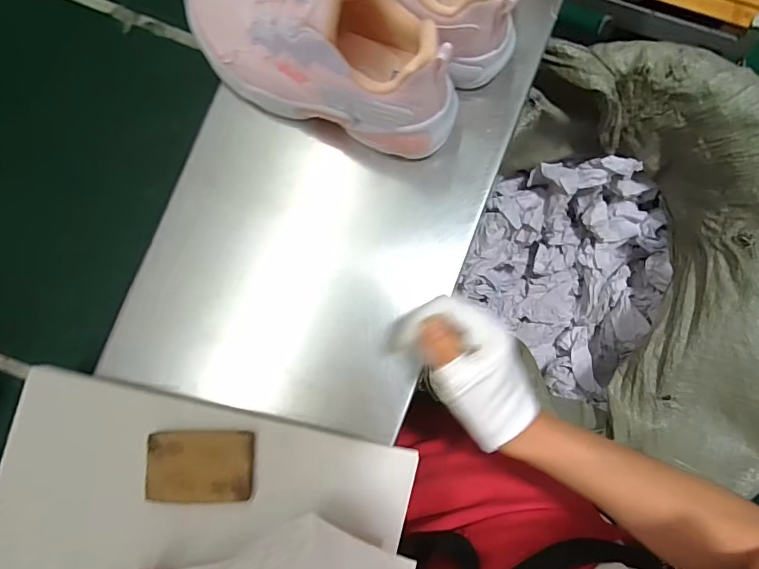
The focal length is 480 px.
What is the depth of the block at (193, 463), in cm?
35.0
